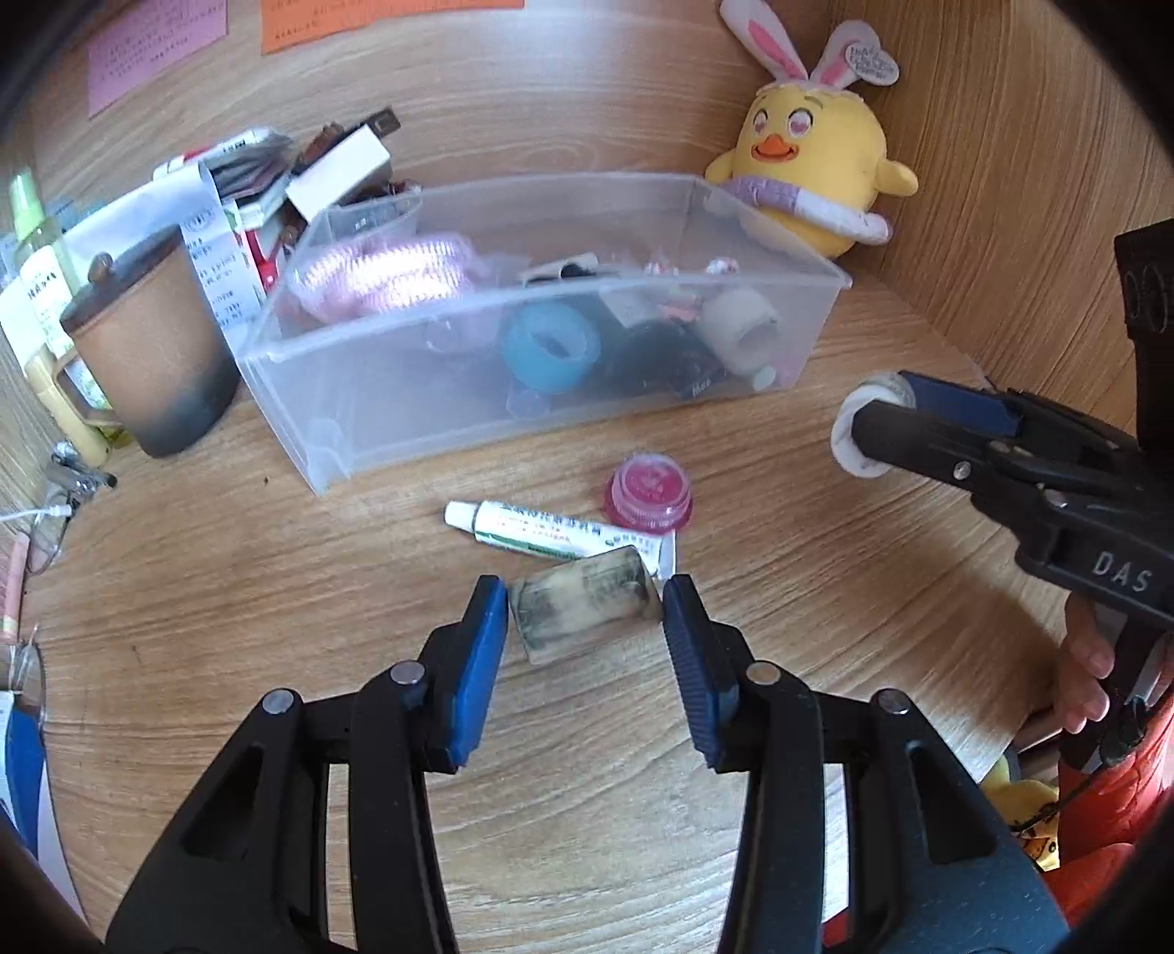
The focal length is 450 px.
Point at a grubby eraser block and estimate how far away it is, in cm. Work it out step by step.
Pixel: (582, 607)
Edge pixels: (517, 627), (653, 579)
Apparent size = sqrt((653 - 517)^2 + (627 - 579)^2) = 144 px
Physical size: about 3.9 cm
Depth = focal length * physical size / apparent size = 450 * 3.9 / 144 = 12.2 cm
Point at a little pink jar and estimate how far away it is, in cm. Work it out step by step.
Pixel: (648, 489)
Edge pixels: (607, 482), (691, 503)
Apparent size = sqrt((691 - 607)^2 + (503 - 482)^2) = 87 px
Physical size: about 3.3 cm
Depth = focal length * physical size / apparent size = 450 * 3.3 / 87 = 17.1 cm
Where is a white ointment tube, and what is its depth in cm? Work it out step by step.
Pixel: (557, 529)
Edge pixels: (444, 517), (677, 559)
Apparent size = sqrt((677 - 444)^2 + (559 - 517)^2) = 237 px
Physical size: about 8.7 cm
Depth = focal length * physical size / apparent size = 450 * 8.7 / 237 = 16.5 cm
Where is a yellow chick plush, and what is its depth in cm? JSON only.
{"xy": [815, 166], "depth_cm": 25.8}
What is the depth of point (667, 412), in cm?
21.5
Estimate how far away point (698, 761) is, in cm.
11.9
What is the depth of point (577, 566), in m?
0.124
